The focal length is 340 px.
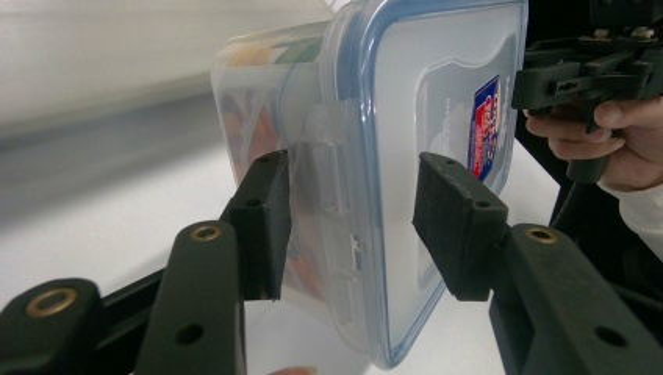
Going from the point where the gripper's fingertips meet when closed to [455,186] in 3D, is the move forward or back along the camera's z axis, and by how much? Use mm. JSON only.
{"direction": "back", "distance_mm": 22}

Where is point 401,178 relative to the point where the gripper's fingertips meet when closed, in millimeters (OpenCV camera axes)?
(19, 2, 8)

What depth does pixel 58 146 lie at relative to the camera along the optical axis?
0.18 meters

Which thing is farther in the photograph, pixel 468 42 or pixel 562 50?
pixel 562 50

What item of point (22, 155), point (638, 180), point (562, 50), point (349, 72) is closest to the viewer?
point (349, 72)

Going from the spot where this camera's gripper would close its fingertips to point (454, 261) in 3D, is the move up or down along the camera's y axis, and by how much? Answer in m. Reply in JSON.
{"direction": "down", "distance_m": 0.023}

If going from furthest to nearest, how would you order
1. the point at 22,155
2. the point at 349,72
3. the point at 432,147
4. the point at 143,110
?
the point at 143,110 → the point at 22,155 → the point at 432,147 → the point at 349,72

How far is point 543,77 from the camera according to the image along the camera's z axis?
7.89 inches

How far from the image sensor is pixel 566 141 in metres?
0.28

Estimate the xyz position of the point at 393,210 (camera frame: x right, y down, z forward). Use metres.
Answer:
(0.020, 0.007, 0.112)

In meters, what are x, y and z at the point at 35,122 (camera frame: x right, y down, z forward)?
(-0.150, -0.033, 0.170)

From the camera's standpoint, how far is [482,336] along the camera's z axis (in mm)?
271

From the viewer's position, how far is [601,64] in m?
0.20

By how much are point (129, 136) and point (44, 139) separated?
39mm

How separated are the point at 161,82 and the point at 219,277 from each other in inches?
7.98

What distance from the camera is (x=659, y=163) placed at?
0.904ft

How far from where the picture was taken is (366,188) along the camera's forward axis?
9.5cm

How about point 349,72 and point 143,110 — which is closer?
point 349,72

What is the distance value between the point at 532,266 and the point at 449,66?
0.353ft

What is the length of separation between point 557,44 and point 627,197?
6.25 inches

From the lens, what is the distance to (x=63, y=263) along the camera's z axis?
152mm

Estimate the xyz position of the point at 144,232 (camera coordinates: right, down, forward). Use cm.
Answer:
(-9.8, 2.3, 17.7)

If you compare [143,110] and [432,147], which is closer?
[432,147]

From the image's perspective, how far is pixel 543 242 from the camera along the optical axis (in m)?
0.07

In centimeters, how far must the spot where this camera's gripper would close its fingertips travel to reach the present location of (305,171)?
1.3

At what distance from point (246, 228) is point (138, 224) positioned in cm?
12.9

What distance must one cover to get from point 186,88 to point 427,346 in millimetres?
245
